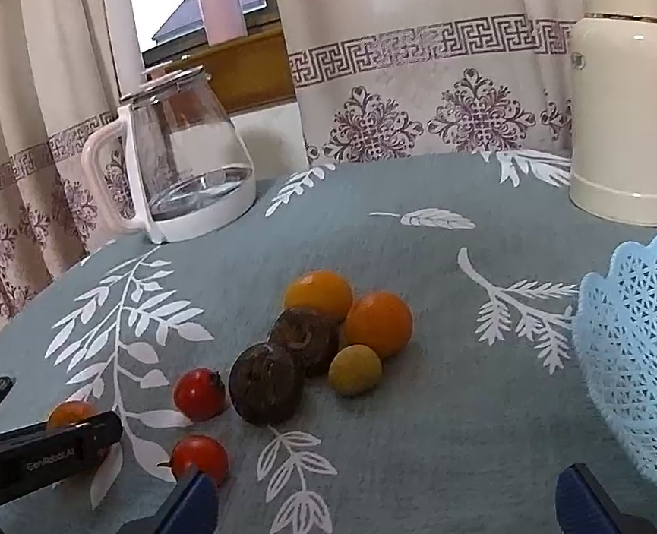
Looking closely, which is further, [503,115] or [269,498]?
[503,115]

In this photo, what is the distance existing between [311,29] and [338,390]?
505 millimetres

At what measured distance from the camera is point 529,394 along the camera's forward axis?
20.6cm

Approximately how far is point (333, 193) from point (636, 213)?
1.043 feet

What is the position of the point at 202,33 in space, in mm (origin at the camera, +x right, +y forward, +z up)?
(-246, 787, 448)

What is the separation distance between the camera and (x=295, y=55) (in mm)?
581

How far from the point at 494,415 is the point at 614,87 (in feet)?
0.968

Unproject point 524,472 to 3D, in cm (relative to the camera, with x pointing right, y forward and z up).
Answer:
(8.1, 16.9, -8.4)

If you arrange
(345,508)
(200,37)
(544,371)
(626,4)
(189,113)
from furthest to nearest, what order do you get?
(200,37)
(189,113)
(626,4)
(544,371)
(345,508)

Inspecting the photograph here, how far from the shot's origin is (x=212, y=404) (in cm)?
24.4

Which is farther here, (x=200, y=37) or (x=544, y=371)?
(x=200, y=37)

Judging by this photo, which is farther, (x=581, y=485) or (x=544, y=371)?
(x=544, y=371)

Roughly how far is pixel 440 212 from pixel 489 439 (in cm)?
26.5

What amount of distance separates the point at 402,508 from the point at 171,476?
0.398 ft

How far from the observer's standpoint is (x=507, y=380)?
21.9 cm

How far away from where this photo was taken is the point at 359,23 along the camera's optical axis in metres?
0.579

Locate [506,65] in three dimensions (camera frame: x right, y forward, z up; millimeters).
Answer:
(218, 536, 269)

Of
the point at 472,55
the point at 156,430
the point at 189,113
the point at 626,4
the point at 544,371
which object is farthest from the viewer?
the point at 472,55

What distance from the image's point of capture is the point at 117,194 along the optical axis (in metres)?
0.738

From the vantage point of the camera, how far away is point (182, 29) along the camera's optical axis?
0.818 metres

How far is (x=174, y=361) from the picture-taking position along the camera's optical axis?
30.8 cm

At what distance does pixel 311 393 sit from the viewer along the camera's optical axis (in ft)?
0.820

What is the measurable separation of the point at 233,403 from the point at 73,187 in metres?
0.701
